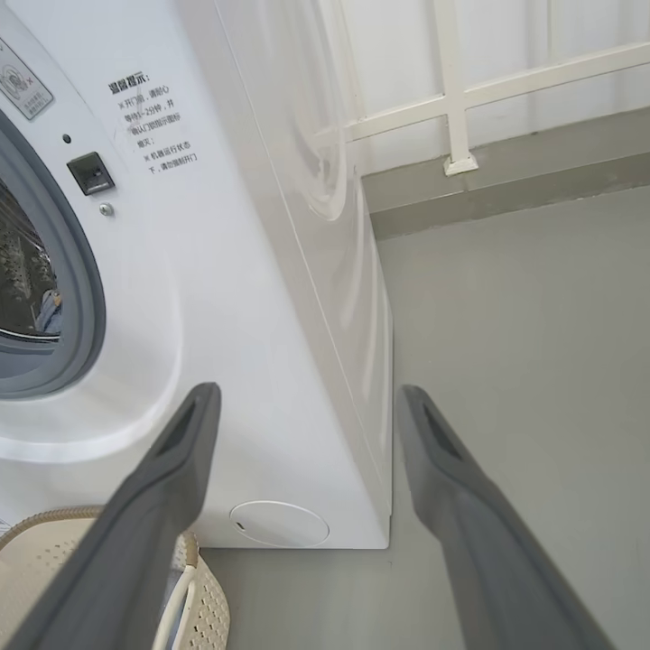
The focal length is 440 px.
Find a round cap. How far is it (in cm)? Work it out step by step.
Position in the image: (277, 523)
Opposite edges: (229, 517), (329, 531)
Size in pixels = √((329 - 229)² + (531 - 517)²) = 101 px
Real size ≈ 10.4 cm
Distance = focal length · real size / size in pixels = 440 · 10.4 / 101 = 45.3 cm
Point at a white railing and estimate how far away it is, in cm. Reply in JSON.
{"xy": [458, 98], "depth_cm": 88.1}
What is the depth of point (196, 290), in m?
0.273
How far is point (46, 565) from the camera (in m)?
0.522
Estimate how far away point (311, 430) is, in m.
0.344
